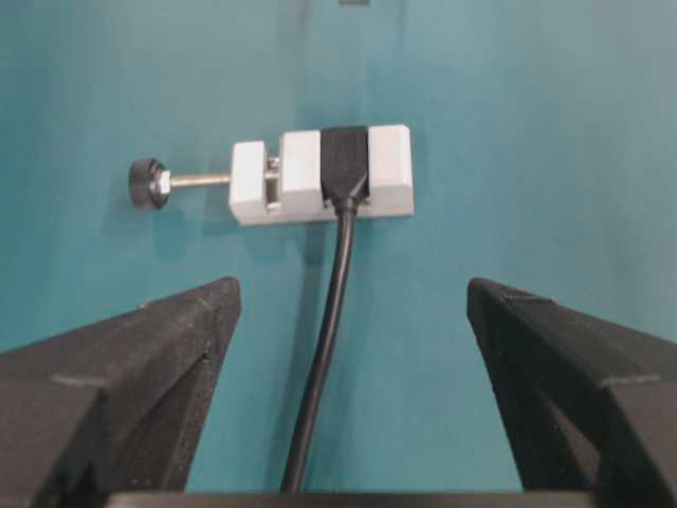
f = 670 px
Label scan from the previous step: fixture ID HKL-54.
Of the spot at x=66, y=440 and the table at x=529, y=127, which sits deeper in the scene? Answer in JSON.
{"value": "table at x=529, y=127"}
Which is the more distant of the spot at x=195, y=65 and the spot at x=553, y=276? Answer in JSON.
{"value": "spot at x=195, y=65"}
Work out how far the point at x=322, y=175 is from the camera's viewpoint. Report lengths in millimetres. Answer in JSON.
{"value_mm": 240}
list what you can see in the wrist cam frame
white clamp with screw, black cable, gripper fingers
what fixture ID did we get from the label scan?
The fixture ID was HKL-54.
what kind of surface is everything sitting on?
It's a plain, smooth blue-green surface.
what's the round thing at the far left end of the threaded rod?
a black knob
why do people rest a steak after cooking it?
Resting helps the meat hold on to its juices when it's cut.
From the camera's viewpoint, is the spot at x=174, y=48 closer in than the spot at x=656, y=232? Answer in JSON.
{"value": false}
